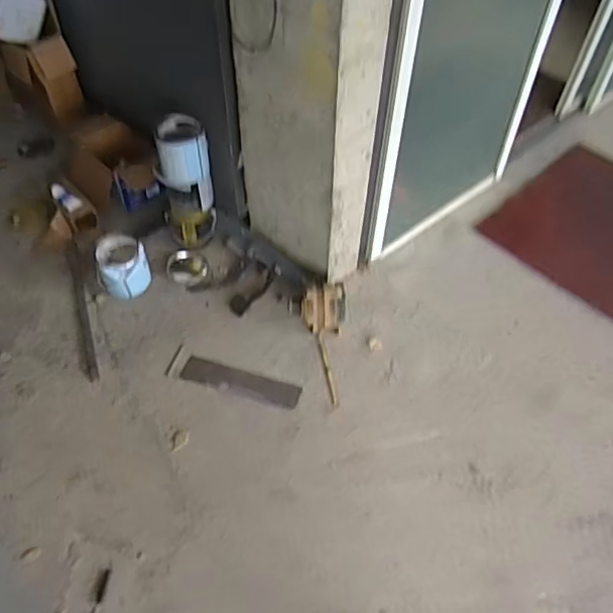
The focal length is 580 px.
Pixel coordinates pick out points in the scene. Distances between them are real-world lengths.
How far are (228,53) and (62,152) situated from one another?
1.224 m

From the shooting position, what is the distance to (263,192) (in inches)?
76.61

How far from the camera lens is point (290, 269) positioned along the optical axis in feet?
6.552

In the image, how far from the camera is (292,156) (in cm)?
169.1

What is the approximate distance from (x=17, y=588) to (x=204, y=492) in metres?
0.496

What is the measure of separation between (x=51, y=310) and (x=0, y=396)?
0.327m

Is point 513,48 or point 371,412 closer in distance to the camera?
point 371,412

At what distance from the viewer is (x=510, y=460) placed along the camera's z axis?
1.733 meters

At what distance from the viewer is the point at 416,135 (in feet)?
7.781

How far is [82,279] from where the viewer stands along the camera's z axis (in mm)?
2041

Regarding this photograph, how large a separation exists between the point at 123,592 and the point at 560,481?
1.206 m

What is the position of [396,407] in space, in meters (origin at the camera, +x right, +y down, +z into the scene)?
(0.277, 0.309, 1.807)

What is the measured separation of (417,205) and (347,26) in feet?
4.264

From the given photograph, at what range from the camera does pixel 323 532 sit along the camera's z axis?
5.069 ft

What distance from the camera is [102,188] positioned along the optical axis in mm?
2360

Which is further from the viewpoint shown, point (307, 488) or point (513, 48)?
point (513, 48)

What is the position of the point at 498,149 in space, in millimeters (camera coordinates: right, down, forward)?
(771, -630, 2289)

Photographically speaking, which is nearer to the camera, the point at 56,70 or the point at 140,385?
the point at 140,385

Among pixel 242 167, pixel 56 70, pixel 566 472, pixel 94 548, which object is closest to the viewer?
pixel 94 548

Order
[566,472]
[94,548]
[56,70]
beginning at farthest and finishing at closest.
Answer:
[56,70], [566,472], [94,548]

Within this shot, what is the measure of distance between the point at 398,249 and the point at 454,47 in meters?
0.796

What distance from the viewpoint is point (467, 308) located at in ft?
6.713

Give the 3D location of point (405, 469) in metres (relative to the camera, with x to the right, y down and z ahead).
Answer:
(0.282, 0.460, 1.683)
